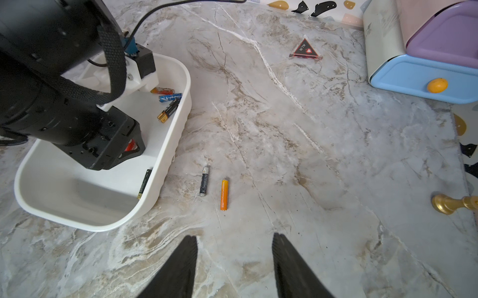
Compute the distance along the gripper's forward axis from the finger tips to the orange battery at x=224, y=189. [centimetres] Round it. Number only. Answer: 14
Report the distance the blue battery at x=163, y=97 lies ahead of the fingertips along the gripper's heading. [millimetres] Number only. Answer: 250
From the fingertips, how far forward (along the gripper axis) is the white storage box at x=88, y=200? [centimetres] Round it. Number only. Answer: 13
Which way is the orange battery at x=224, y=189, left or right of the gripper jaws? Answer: left
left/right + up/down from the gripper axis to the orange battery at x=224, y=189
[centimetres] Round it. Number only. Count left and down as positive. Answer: 2, 8
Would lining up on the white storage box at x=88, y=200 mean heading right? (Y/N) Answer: N
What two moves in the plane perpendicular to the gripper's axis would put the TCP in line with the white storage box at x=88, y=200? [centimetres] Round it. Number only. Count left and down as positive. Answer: 22, 9
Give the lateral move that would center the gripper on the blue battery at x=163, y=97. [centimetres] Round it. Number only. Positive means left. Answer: 13
